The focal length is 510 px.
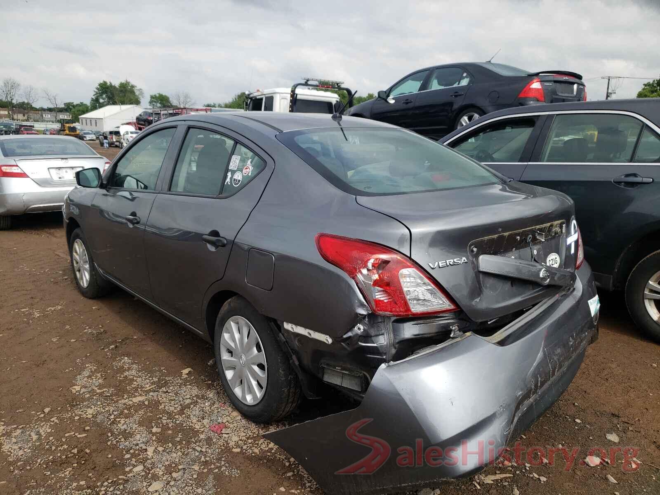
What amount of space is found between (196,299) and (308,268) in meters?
1.08

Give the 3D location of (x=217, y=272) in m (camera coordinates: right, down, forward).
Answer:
(-0.58, 0.13, 2.64)

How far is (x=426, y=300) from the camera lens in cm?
189

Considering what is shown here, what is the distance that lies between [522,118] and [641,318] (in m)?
1.87

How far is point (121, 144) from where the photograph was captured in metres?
40.5

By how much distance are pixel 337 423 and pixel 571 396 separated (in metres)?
1.71

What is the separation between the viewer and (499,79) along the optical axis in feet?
23.5

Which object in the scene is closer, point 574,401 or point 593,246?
point 574,401

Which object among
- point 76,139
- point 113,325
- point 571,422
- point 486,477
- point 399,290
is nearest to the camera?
point 399,290

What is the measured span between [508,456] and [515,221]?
1.15 m

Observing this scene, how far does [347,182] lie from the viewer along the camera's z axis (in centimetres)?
233

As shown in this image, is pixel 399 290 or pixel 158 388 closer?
pixel 399 290

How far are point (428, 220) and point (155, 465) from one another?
5.59 feet

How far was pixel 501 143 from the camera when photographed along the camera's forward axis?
4496 mm

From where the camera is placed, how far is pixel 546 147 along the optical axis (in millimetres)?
4141

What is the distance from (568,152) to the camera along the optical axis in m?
4.01

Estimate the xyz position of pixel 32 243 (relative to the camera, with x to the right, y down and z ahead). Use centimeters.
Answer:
(-414, -5, 708)

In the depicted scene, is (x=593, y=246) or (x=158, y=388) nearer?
(x=158, y=388)

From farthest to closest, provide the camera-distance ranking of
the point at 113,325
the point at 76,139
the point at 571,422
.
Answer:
the point at 76,139 > the point at 113,325 > the point at 571,422

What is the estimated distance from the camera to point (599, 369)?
3.28 metres

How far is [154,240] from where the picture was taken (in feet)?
10.5

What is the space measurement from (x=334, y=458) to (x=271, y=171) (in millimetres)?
1368

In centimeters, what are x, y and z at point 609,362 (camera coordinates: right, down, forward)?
(185, 76, 336)
